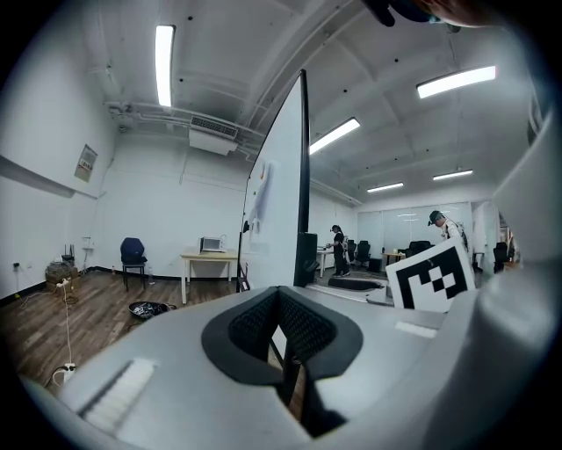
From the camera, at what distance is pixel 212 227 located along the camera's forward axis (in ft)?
8.511

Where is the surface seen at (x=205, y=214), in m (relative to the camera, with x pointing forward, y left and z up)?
(2.539, 1.533, 0.188)

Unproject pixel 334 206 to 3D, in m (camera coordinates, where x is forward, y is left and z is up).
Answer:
(4.629, -1.988, 0.591)

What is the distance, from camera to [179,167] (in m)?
2.245

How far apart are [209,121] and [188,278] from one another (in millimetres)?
2924

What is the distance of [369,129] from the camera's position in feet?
7.533

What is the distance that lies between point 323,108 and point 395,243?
4679 mm

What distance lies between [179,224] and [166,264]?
0.848 meters

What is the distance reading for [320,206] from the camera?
4241 mm

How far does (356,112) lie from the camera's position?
1950 millimetres

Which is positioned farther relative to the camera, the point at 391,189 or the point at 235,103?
the point at 391,189

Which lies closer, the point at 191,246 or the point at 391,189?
the point at 191,246

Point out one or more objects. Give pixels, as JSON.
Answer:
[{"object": "board", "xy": [283, 221]}]

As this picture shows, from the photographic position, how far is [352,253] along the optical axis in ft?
14.734

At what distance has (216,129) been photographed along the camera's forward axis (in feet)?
6.333

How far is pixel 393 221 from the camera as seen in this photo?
12.869ft

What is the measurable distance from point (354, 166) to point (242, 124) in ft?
12.003

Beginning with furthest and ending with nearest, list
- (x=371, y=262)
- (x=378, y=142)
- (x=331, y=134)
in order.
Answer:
1. (x=371, y=262)
2. (x=378, y=142)
3. (x=331, y=134)
